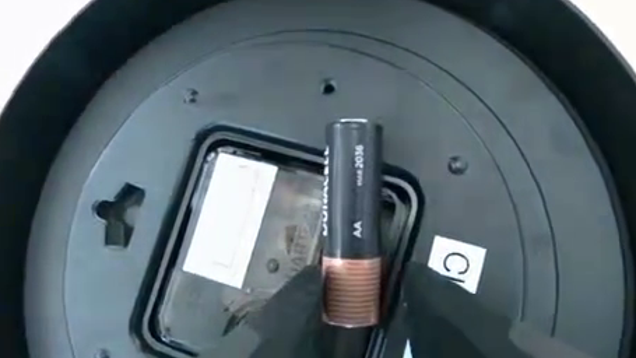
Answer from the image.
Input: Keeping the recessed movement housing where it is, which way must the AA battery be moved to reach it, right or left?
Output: left
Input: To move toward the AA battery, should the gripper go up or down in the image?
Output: up
